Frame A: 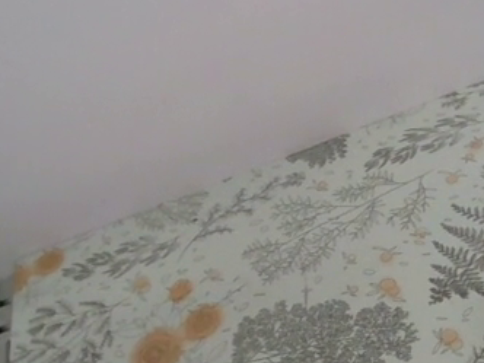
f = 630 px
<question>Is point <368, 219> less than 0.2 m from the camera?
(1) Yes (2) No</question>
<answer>2</answer>
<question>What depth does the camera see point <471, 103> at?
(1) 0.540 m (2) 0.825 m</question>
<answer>1</answer>
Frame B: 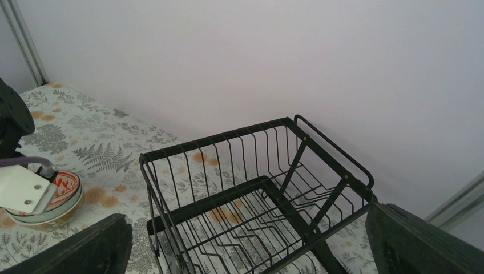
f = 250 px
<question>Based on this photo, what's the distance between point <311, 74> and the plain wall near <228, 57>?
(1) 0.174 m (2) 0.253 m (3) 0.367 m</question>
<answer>1</answer>
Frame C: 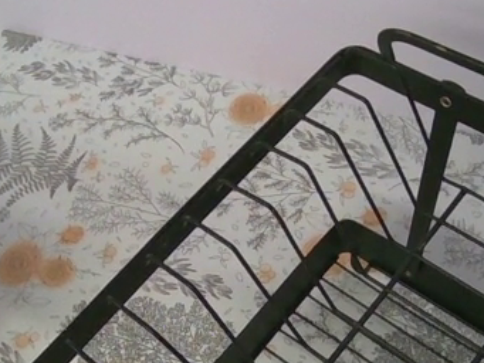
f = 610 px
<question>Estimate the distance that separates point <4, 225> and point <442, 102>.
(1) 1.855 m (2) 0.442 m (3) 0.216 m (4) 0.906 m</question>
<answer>2</answer>
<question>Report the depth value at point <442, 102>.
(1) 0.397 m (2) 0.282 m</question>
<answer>2</answer>
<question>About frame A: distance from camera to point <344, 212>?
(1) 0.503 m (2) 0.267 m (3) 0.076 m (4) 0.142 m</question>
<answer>1</answer>
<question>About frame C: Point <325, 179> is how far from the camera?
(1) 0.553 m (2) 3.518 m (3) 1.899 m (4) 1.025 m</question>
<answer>1</answer>
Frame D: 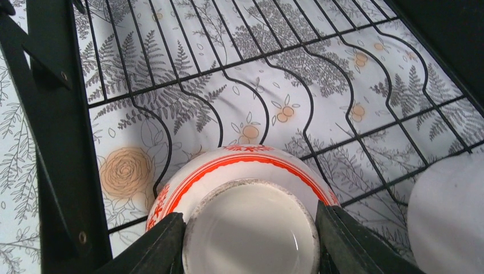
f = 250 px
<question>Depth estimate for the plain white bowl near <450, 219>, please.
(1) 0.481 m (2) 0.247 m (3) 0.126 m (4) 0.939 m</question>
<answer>3</answer>
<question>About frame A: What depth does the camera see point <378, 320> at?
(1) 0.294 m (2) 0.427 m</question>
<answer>2</answer>
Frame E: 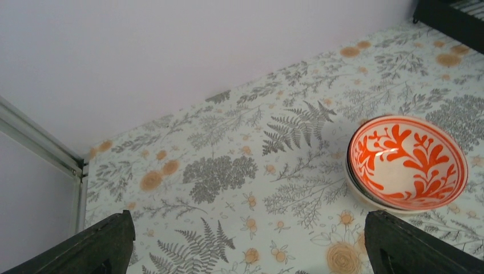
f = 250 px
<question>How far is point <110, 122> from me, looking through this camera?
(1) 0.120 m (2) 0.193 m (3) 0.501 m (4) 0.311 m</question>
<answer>3</answer>
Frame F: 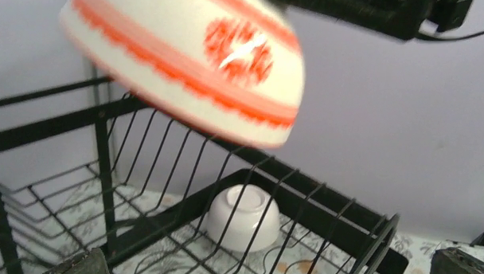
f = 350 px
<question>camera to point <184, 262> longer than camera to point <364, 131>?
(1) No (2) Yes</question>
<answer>1</answer>
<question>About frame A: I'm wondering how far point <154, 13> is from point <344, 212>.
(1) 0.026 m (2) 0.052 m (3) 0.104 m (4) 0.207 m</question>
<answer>4</answer>
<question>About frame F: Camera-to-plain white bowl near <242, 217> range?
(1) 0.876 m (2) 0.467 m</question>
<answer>2</answer>
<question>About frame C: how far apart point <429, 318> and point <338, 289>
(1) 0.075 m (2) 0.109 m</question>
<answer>1</answer>
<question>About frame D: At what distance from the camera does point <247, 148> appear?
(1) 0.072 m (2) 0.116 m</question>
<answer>2</answer>
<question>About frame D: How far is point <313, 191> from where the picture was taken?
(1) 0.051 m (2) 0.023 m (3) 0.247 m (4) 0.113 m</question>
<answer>4</answer>
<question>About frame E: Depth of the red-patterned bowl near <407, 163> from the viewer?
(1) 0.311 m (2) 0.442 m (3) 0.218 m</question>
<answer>1</answer>
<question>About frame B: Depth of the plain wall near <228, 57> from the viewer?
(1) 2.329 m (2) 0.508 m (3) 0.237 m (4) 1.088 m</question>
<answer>2</answer>
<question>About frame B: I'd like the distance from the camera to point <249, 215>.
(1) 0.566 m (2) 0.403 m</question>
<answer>1</answer>
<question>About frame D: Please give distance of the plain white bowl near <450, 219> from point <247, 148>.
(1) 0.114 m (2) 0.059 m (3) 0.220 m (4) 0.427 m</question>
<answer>1</answer>
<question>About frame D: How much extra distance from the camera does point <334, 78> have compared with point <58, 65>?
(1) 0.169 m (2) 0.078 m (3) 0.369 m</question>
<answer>2</answer>
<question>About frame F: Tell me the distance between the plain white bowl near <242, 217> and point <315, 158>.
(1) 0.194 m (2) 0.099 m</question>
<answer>1</answer>
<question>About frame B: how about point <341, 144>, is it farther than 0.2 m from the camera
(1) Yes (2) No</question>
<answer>1</answer>
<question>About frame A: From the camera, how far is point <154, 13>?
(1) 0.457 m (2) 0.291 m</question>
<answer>1</answer>
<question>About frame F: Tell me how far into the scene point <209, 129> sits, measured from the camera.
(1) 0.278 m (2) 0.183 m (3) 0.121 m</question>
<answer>3</answer>
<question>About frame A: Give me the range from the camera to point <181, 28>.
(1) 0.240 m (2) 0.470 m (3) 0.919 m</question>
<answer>2</answer>
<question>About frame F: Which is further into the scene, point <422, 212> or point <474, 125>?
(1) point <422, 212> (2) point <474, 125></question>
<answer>1</answer>
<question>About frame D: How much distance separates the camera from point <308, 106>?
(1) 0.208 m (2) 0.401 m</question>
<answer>1</answer>
